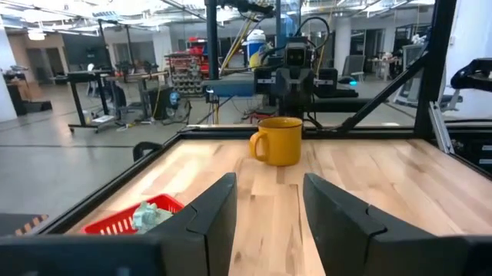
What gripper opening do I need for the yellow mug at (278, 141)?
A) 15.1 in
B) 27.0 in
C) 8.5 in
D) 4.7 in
D
